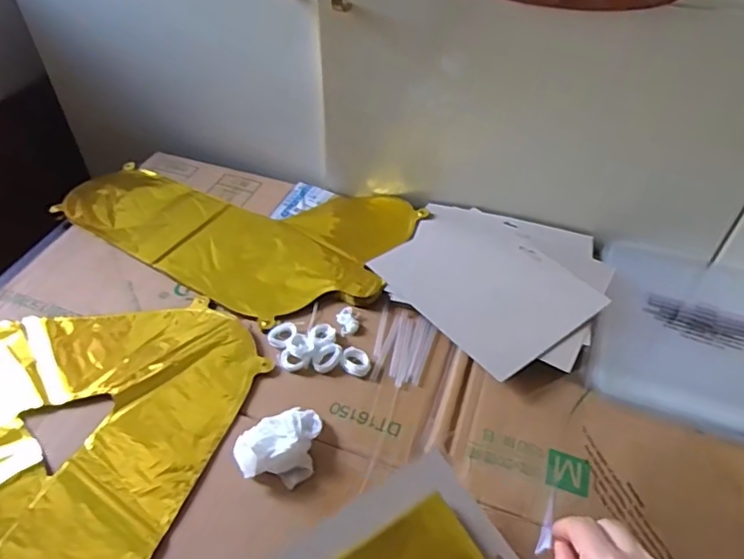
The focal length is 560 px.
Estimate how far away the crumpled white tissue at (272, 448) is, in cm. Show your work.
Opposite edges: (233, 447), (310, 447)
Physical span: about 6.2 cm
Apparent span = 310 - 233 = 77 px
Distance = focal length * physical span / apparent span = 560 * 6.2 / 77 = 45.1 cm
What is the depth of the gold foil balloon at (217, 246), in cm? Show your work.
Opposite edges: (53, 206), (393, 248)
Physical span: about 39.9 cm
Apparent span = sqrt((393 - 53)^2 + (248 - 206)^2) = 343 px
Distance = focal length * physical span / apparent span = 560 * 39.9 / 343 = 65.1 cm
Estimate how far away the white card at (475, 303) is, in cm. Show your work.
Opposite edges: (422, 221), (583, 344)
Physical span: about 20.9 cm
Apparent span = sqrt((583 - 422)^2 + (344 - 221)^2) = 203 px
Distance = focal length * physical span / apparent span = 560 * 20.9 / 203 = 57.7 cm
